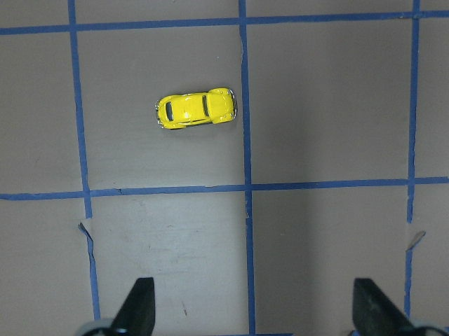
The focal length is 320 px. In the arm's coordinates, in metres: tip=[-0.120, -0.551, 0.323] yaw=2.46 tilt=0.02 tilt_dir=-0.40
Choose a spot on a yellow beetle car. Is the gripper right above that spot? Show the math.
Yellow beetle car: at (178, 111)
Going straight down, the gripper lands at: (239, 183)
Offset right in the picture ~ -0.082 m
Offset up in the picture ~ 0.105 m
Picture right, in the arm's axes = (cos(yaw), sin(yaw)) = (cos(2.46), sin(2.46)) = (-0.777, 0.630)
Picture up, in the arm's axes = (-sin(yaw), cos(yaw)) = (-0.630, -0.777)
Move = offset right * picture right + offset up * picture up = -0.082 * (-0.777, 0.630) + 0.105 * (-0.630, -0.777) = (-0.002, -0.133) m
New position = tip + move = (-0.120, -0.551) + (-0.002, -0.133) = (-0.122, -0.684) m
Length of the move = sqrt((-0.002)**2 + (-0.133)**2) = 0.133 m
Lined up (within 0.02 m)? 0.133 >= 0.02, so no
